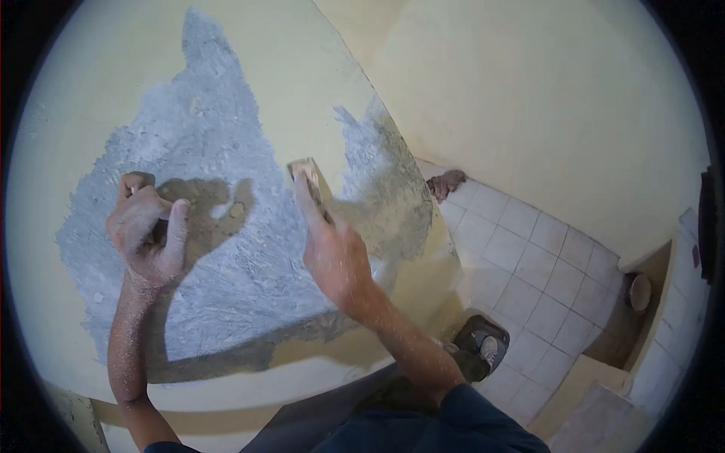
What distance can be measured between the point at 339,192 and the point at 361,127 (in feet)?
0.344

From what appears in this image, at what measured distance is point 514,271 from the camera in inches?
65.92

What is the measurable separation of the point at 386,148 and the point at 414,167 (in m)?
0.116

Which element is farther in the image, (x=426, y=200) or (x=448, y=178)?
(x=448, y=178)

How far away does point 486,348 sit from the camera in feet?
3.583

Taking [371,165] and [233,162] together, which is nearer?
[233,162]

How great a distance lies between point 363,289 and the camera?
261 mm

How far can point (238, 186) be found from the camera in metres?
0.233

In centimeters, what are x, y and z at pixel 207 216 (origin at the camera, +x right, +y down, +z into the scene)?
(-17.5, -1.0, 21.8)

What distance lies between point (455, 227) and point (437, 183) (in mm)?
484

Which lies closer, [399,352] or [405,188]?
[399,352]

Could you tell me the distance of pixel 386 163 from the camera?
0.405m

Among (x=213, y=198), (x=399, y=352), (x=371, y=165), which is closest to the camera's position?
(x=213, y=198)

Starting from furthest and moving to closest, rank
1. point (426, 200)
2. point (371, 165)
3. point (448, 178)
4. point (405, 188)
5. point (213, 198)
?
point (448, 178) > point (426, 200) > point (405, 188) > point (371, 165) > point (213, 198)

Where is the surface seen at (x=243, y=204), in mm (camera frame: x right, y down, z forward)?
(-141, -25, 247)

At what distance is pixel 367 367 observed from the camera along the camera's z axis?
1.067 m

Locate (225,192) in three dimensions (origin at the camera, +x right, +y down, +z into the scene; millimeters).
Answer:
(-153, -36, 223)

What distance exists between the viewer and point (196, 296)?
9.60 inches

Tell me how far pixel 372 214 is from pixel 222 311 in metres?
0.319

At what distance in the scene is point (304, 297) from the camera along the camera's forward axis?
16.15 inches

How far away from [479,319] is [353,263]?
1.831 meters

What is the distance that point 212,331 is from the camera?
0.286 m

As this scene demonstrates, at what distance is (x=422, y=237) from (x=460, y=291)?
1.346 metres
